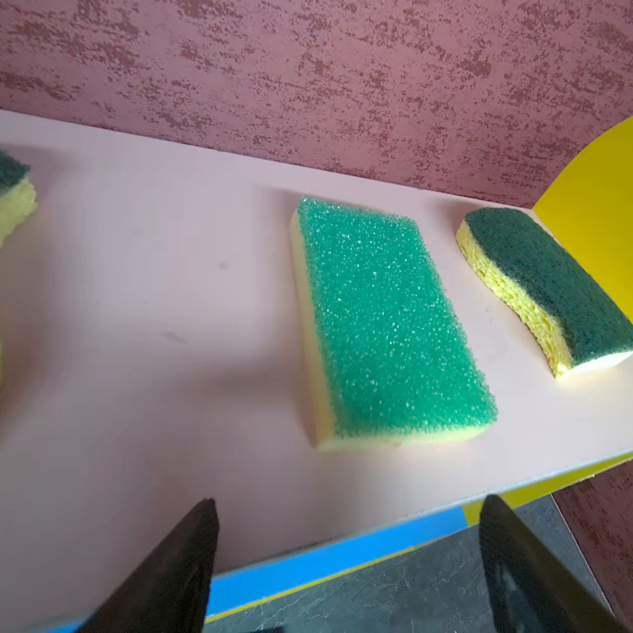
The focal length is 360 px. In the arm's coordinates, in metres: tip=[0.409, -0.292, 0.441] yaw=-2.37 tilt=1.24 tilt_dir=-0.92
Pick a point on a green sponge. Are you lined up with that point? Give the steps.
Green sponge: pixel (396, 379)
Going straight down, the gripper lands at: (322, 541)
Gap right in the image ≈ 0.021 m
Gap up in the image ≈ 0.047 m
Image right, in the arm's axes = (cos(yaw), sin(yaw)) = (cos(-2.37), sin(-2.37)) = (-0.717, -0.697)
Image up, in the arm's axes = (-sin(yaw), cos(yaw)) = (0.697, -0.717)
Move = gap right × image right + gap up × image up = 0.021 × (-0.717, -0.697) + 0.047 × (0.697, -0.717) = (0.018, -0.048) m
Goal = tip + move = (0.409, -0.292) + (0.018, -0.048) = (0.427, -0.340) m
Distance to move = √(0.018² + (-0.048)²) = 0.051 m
Lined up (within 0.02 m)? 0.051 ≥ 0.02, so no
